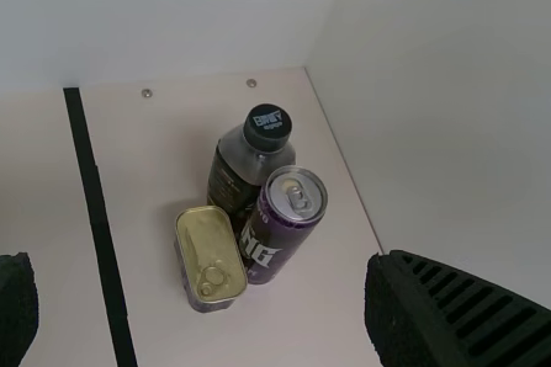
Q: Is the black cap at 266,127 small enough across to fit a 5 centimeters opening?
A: Yep
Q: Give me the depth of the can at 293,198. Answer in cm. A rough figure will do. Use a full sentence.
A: The can at 293,198 lies at roughly 40 centimeters from the camera.
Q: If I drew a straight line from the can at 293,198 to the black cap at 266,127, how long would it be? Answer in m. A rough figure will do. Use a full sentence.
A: The segment joining the can at 293,198 and the black cap at 266,127 has a length of 0.07 meters.
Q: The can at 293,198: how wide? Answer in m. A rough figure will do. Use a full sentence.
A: The can at 293,198 is roughly 0.05 meters across.
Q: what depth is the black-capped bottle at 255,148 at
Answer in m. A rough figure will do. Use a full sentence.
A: In camera coordinates, the black-capped bottle at 255,148 has a depth of 0.42 meters.
